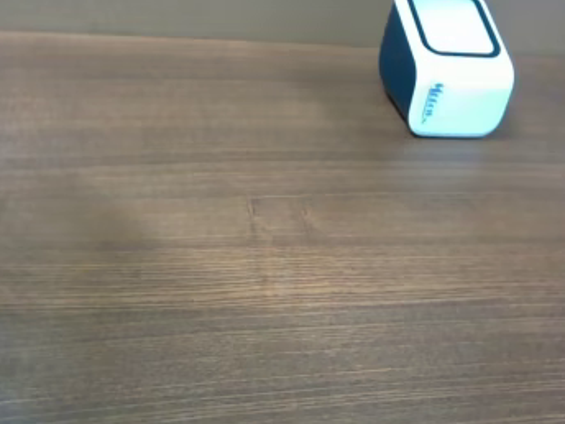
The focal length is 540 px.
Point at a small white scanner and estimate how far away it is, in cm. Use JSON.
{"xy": [445, 66], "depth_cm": 43.0}
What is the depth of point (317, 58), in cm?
56.1
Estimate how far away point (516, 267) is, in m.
0.354
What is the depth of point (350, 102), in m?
0.496
